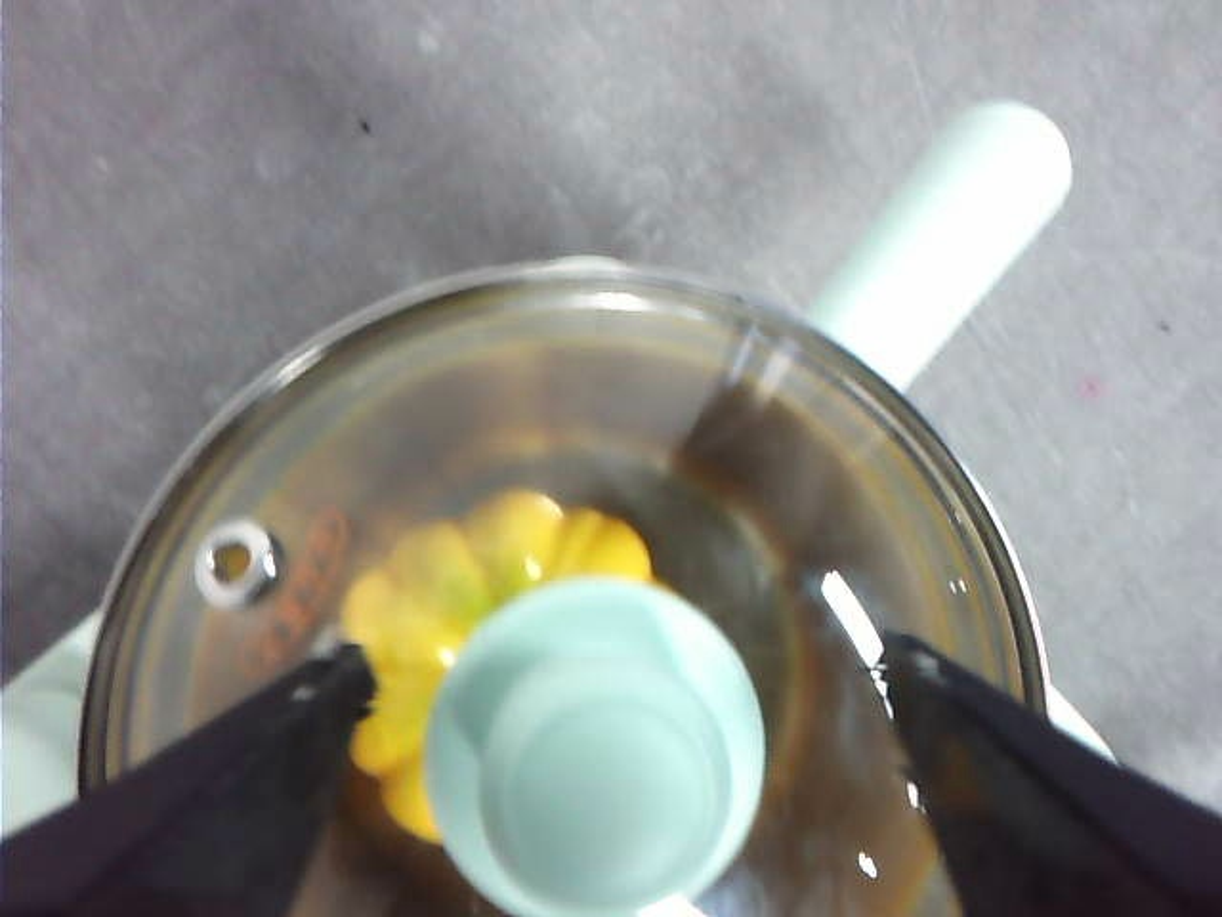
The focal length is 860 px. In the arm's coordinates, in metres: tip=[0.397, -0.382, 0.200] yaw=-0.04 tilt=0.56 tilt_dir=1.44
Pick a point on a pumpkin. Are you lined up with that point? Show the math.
Pumpkin: at (461, 612)
Going straight down, the gripper lands at: (632, 667)
Error right in the picture ≈ -0.027 m
Error up in the picture ≈ 0.009 m
Picture right, in the arm's axes = (cos(yaw), sin(yaw)) = (cos(-0.04), sin(-0.04)) = (0.999, -0.040)
Picture up, in the arm's axes = (-sin(yaw), cos(yaw)) = (0.040, 0.999)
Move = error right × picture right + error up × picture up = -0.027 × (0.999, -0.040) + 0.009 × (0.040, 0.999) = (-0.027, 0.010) m
Goal = tip + move = (0.397, -0.382) + (-0.027, 0.010) = (0.370, -0.372) m
Length of the move = √((-0.027)² + 0.010²) = 0.029 m
Lined up (within 0.02 m)? 0.029 ≥ 0.02, so no
